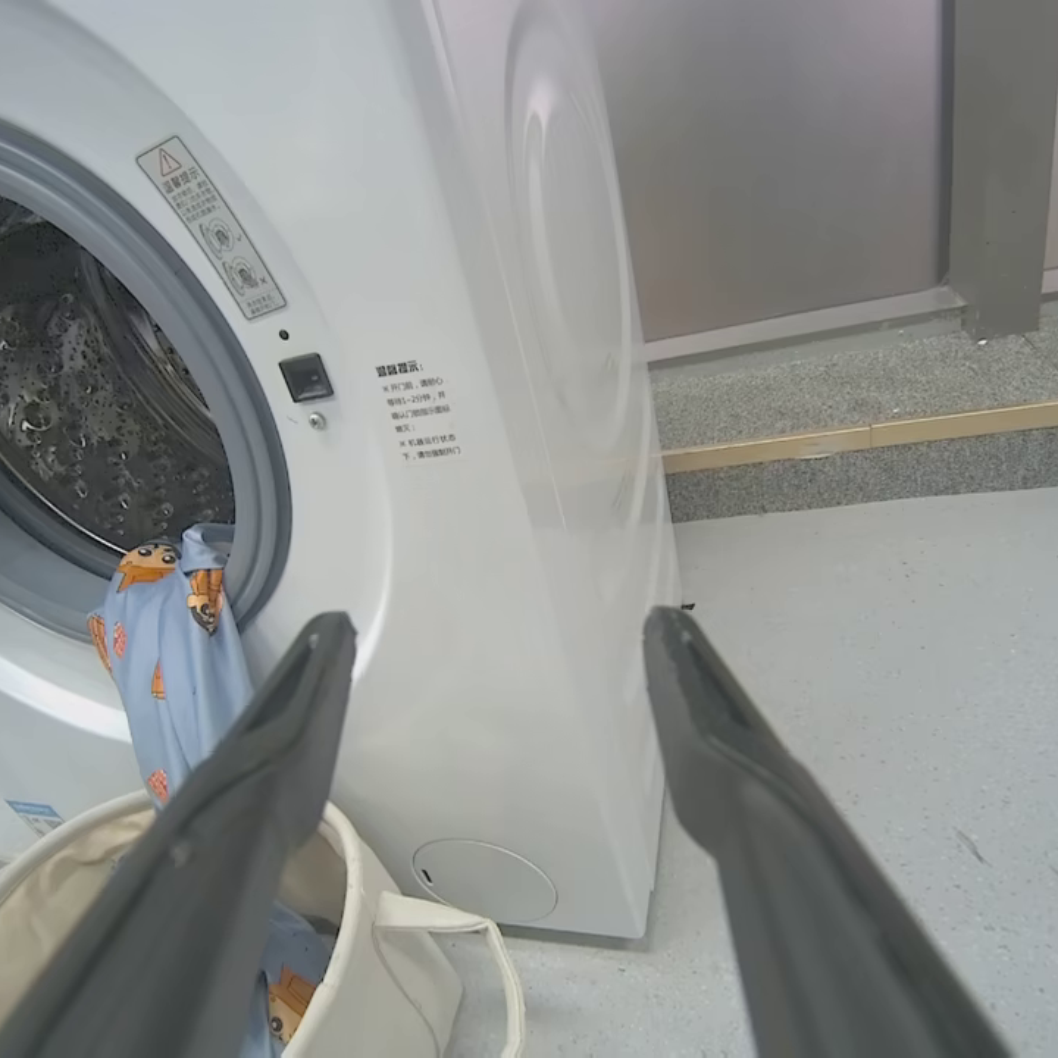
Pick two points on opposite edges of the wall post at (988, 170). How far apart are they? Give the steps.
Physical size ~ 13.9 cm
Endpoints: (941, 170), (1051, 171)
Size in pixels = sqrt((1051 - 941)**2 + (171 - 170)**2) = 110 px
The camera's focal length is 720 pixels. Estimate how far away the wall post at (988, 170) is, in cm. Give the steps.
Distance = focal length * physical size / size in pixels = 720 * 13.9 / 110 = 91.0 cm
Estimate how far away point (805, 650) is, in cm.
79.1
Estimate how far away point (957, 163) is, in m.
1.001
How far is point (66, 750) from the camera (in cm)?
59.9
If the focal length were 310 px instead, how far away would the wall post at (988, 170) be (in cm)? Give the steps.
Distance = focal length * physical size / size in pixels = 310 * 13.9 / 110 = 39.2 cm
